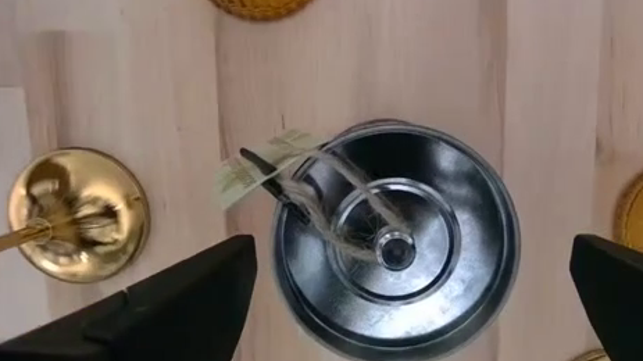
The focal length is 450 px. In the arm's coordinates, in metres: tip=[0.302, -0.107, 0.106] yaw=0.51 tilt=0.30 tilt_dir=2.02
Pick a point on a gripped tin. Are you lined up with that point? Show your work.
Gripped tin: pixel (393, 310)
Where the gripper would land: (411, 243)
Error right in the image ≈ -0.005 m
Error up in the image ≈ -0.021 m
Image right, in the arm's axes = (cos(yaw), sin(yaw)) = (cos(0.51), sin(0.51)) = (0.873, 0.488)
Image up, in the arm's axes = (-sin(yaw), cos(yaw)) = (-0.488, 0.873)
Move = error right × image right + error up × image up = -0.005 × (0.873, 0.488) + (-0.021) × (-0.488, 0.873) = (0.006, -0.021) m
New position = tip + move = (0.302, -0.107) + (0.006, -0.021) = (0.308, -0.128) m
Distance to move = √(0.006² + (-0.021)²) = 0.022 m
Lined up (within 0.02 m)? 0.022 ≥ 0.02, so no
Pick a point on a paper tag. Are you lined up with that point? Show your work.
Paper tag: pixel (239, 177)
Where the gripper would land: (411, 243)
Error right in the image ≈ -0.050 m
Error up in the image ≈ 0.019 m
Image right, in the arm's axes = (cos(yaw), sin(yaw)) = (cos(0.51), sin(0.51)) = (0.873, 0.488)
Image up, in the arm's axes = (-sin(yaw), cos(yaw)) = (-0.488, 0.873)
Move = error right × image right + error up × image up = -0.050 × (0.873, 0.488) + 0.019 × (-0.488, 0.873) = (-0.053, -0.008) m
New position = tip + move = (0.302, -0.107) + (-0.053, -0.008) = (0.249, -0.115) m
Distance to move = √((-0.053)² + (-0.008)²) = 0.054 m
Lined up (within 0.02 m)? 0.054 ≥ 0.02, so no
